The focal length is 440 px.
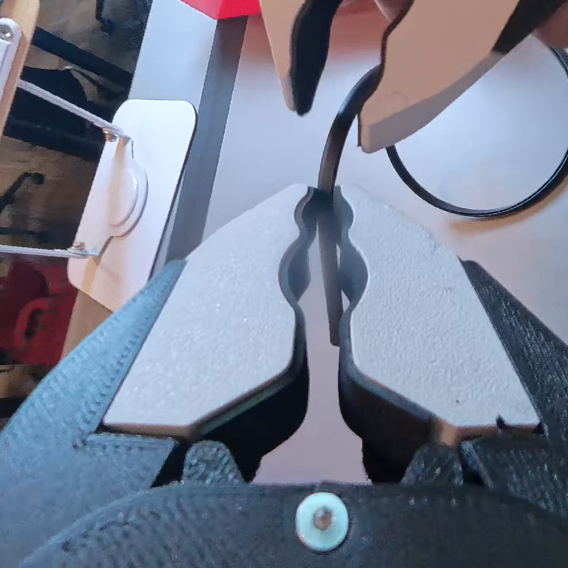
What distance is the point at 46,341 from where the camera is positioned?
5.469ft

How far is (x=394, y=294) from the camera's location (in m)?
0.086

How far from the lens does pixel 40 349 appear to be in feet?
5.466

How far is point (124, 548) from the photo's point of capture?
0.179 feet

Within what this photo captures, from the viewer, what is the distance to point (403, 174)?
0.261 m

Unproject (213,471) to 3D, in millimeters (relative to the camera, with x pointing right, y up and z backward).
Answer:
(-8, -23, -63)

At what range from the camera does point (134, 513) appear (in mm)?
57

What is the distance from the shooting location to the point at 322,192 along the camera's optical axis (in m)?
0.128

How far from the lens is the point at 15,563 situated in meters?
0.058

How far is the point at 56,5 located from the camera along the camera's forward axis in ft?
9.178
